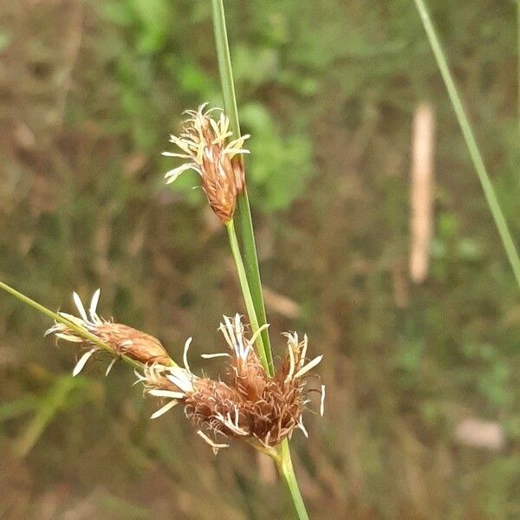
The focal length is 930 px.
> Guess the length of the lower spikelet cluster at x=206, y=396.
3.8 centimeters
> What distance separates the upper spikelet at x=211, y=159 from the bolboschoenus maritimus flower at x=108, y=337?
2.8 centimeters
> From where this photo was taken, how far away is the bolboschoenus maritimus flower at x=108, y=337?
12.5 centimeters
